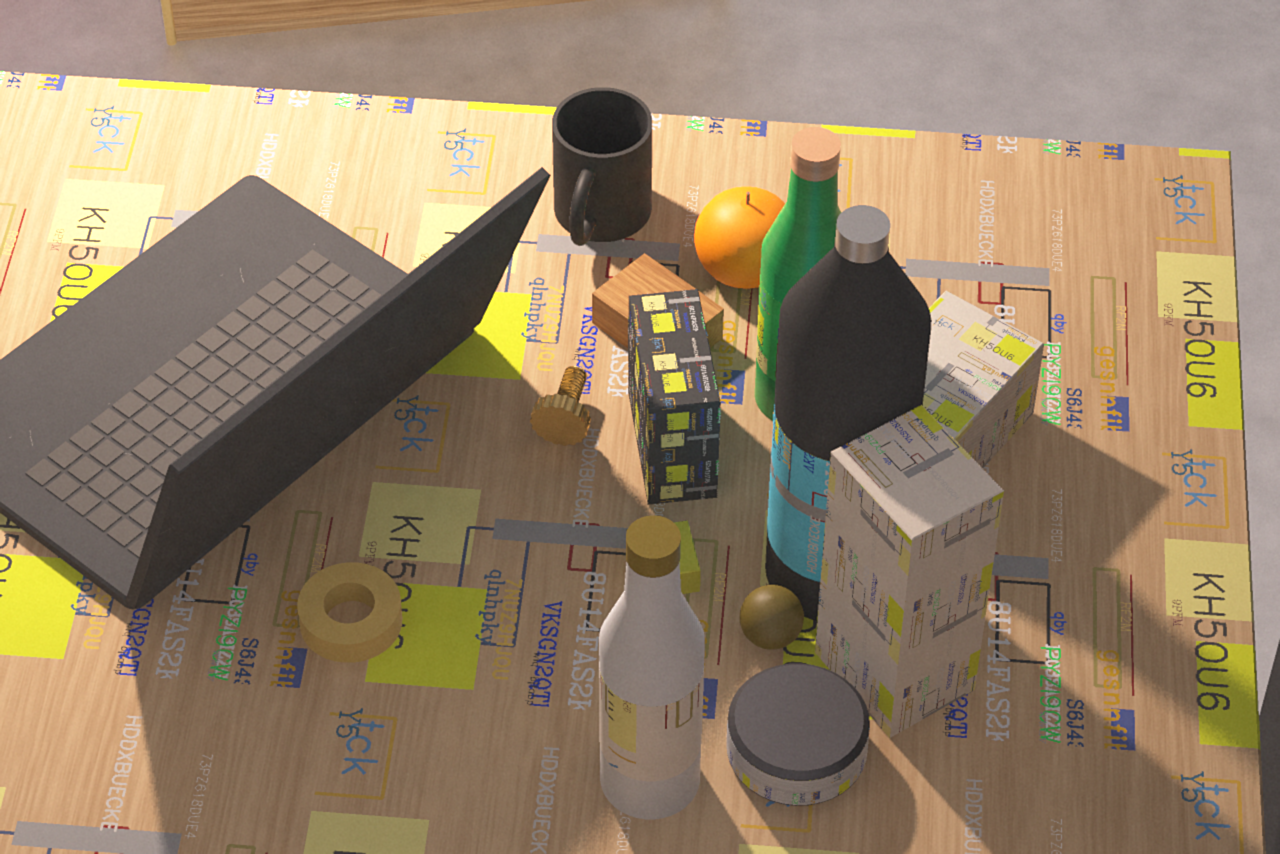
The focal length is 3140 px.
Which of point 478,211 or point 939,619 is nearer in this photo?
point 939,619

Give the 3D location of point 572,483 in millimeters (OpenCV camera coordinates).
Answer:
(-44, 37, 2030)

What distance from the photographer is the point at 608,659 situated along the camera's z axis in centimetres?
176.5

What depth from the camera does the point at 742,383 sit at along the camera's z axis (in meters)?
2.087

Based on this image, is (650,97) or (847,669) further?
(650,97)

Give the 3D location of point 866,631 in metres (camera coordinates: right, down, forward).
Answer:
(0.134, 0.121, 1.861)

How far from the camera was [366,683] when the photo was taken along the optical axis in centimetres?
192.6

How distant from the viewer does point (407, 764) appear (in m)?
1.887

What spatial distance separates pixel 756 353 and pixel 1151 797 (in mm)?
394

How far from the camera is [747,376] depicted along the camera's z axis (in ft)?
6.862

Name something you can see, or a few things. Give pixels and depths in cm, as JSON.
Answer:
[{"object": "bottle", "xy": [837, 384], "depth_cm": 178.9}, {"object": "ball", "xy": [771, 617], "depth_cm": 191.5}]

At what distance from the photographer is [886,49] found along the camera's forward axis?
3.660 metres

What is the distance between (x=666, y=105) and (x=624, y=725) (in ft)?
6.167

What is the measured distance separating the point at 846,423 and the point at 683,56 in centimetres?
188.8

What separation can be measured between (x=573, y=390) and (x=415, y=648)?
0.215 meters

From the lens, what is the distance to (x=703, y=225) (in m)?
2.113

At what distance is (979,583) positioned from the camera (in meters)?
1.835

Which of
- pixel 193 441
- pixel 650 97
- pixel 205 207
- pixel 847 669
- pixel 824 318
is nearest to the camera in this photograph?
pixel 824 318
